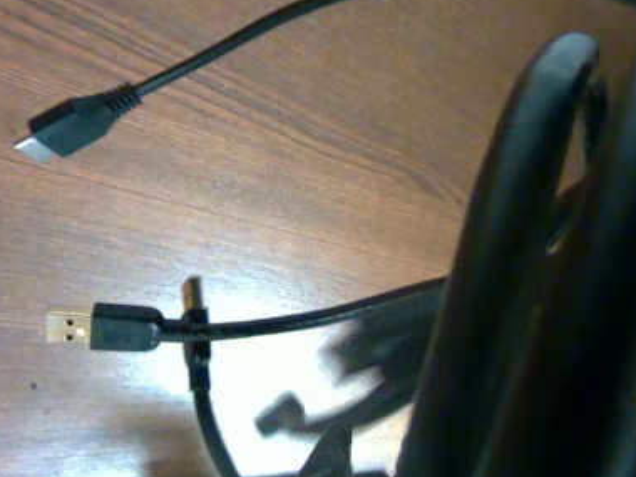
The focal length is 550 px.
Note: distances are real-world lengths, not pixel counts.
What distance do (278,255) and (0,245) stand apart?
0.195 metres

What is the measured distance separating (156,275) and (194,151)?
95 millimetres

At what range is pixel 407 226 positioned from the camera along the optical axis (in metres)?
0.541

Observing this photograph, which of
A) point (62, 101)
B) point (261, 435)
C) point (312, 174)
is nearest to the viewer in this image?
point (62, 101)

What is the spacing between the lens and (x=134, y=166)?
0.391m

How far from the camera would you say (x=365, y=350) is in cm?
55.0

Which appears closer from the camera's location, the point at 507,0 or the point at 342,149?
the point at 342,149

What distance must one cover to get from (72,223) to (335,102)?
22.1 cm

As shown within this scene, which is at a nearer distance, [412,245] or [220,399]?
[220,399]

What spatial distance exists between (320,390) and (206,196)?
226 mm

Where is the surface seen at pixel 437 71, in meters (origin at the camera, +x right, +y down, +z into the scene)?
(0.115, -0.160, 0.516)

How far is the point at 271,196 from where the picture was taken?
0.452 m

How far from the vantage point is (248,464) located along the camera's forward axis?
1.653 ft

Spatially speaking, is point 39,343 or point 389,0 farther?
point 389,0

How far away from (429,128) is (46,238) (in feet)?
1.115

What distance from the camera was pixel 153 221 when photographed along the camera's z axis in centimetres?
40.6

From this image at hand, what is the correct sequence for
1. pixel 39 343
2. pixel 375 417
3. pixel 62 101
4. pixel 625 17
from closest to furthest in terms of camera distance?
pixel 62 101, pixel 39 343, pixel 375 417, pixel 625 17

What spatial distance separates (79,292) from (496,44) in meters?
0.449

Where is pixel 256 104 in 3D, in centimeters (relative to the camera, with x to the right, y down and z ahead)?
(-4.5, -10.1, 42.7)

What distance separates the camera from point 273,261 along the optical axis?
18.39 inches

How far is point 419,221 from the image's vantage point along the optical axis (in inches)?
21.61

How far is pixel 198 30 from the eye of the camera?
0.392 metres

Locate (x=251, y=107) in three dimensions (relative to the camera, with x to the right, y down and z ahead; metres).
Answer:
(-0.048, -0.098, 0.425)
